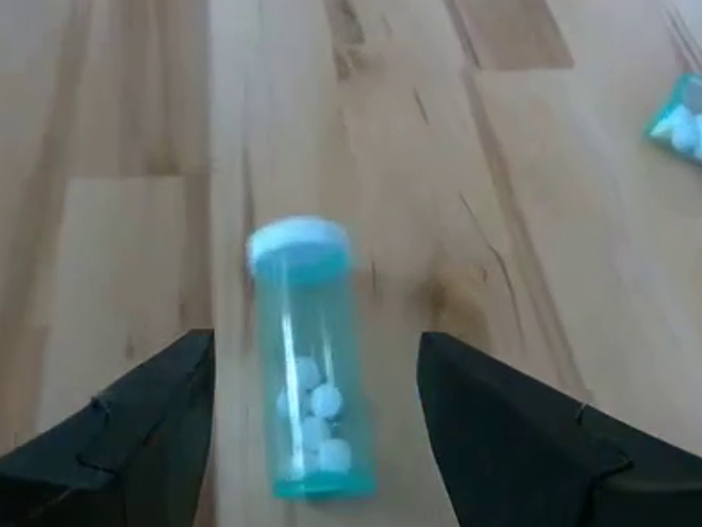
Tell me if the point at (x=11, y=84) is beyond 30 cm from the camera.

No

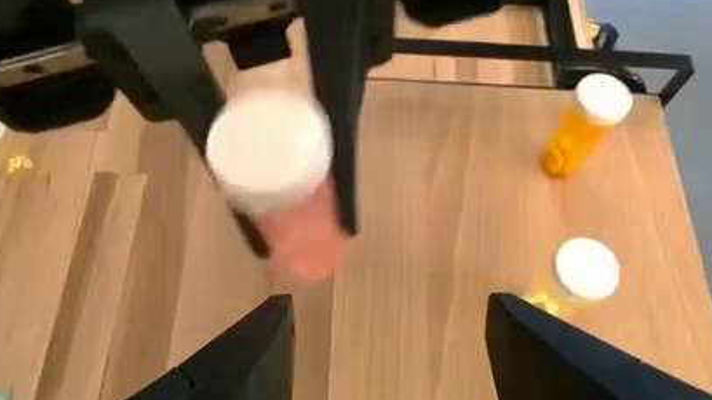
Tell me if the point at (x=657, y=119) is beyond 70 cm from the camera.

No

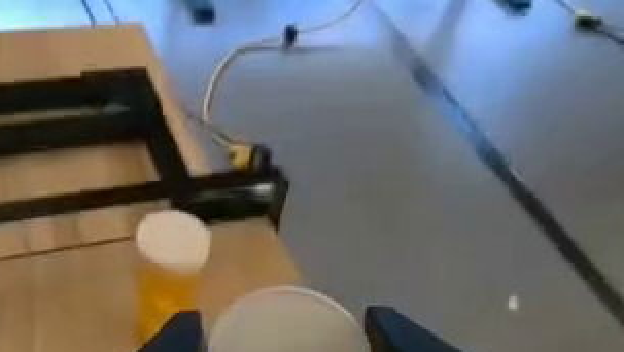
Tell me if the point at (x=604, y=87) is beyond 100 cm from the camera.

Yes

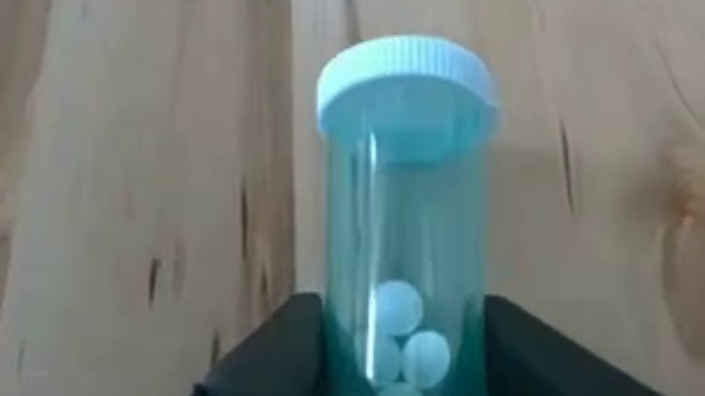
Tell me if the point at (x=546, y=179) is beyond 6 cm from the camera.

Yes

